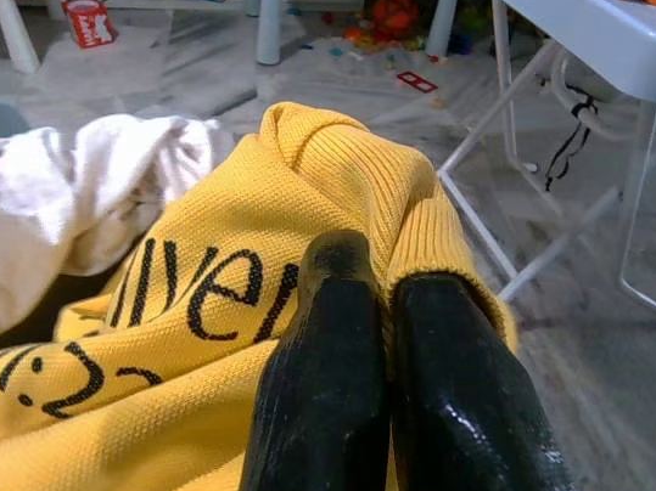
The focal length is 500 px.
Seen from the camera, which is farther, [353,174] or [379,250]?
[353,174]

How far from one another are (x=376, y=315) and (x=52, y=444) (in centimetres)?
8.3

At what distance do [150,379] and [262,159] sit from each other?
0.183ft

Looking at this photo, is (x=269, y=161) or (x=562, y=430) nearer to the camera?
(x=269, y=161)

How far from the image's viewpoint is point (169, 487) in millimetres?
105

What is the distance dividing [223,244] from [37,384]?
0.175 ft

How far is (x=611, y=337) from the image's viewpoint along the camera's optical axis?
1034 mm

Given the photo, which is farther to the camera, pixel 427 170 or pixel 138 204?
pixel 138 204

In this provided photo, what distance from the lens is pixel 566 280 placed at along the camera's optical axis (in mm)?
1135

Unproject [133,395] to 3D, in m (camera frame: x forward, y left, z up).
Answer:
(0.106, 0.041, -0.031)

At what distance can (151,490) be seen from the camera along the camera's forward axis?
105 mm

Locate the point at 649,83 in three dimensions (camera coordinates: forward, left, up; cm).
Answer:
(32.4, -21.9, 11.1)

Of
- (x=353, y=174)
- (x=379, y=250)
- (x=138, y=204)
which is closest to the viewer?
(x=379, y=250)

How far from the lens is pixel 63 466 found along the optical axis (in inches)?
4.11

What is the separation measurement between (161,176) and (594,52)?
0.333m

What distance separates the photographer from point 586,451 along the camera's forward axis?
2.840 ft

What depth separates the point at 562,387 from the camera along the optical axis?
0.945 m

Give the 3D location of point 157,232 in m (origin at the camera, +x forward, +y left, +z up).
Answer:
(0.123, 0.042, 0.003)

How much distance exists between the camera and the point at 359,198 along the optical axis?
10.1 cm

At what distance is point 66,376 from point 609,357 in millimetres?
1111

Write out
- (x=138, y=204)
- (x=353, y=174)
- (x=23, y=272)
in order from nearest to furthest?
(x=353, y=174) → (x=23, y=272) → (x=138, y=204)

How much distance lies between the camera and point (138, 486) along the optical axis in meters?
0.105
